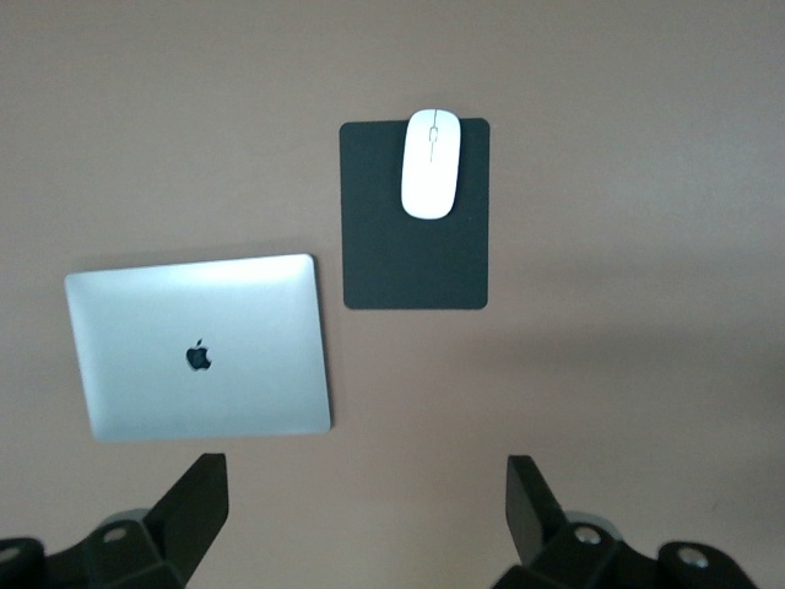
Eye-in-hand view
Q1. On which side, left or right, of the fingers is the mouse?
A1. Right.

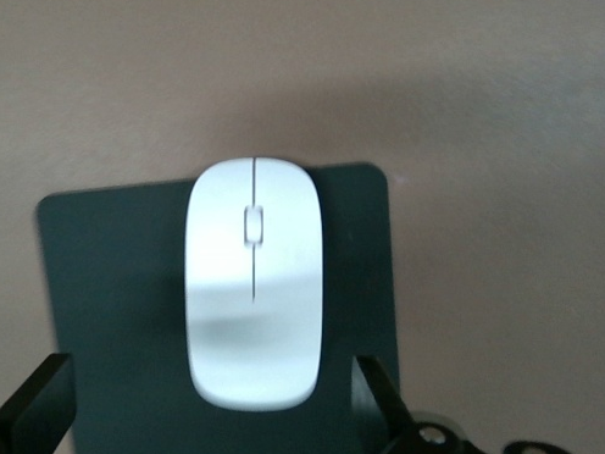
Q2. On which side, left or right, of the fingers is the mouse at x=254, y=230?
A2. Right.

